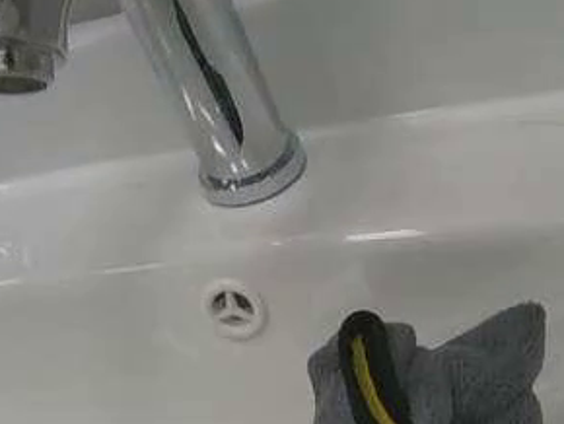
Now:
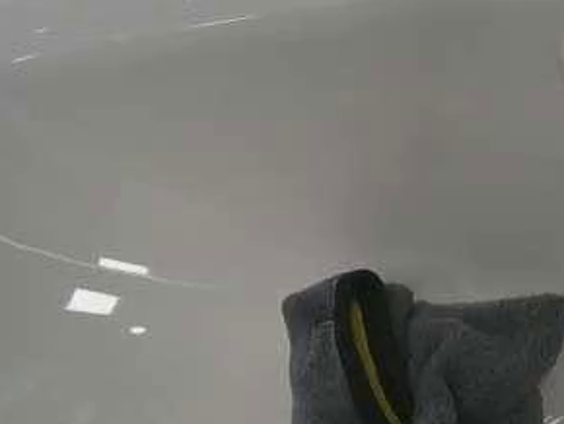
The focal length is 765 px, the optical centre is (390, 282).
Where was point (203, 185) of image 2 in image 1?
out of view
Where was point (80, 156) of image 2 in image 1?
out of view
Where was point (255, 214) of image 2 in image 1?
[23, 414]
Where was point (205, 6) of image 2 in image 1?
out of view
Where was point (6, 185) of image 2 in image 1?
out of view
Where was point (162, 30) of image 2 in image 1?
out of view
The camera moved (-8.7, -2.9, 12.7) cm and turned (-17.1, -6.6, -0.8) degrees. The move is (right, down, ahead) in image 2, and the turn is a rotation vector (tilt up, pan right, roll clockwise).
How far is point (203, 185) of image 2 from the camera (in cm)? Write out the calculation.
Match in image 1: out of view, so can't triangulate
Depth by eye ~ 25.6 cm
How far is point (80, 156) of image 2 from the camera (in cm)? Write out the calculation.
Match in image 1: out of view, so can't triangulate
Depth by eye ~ 26.0 cm
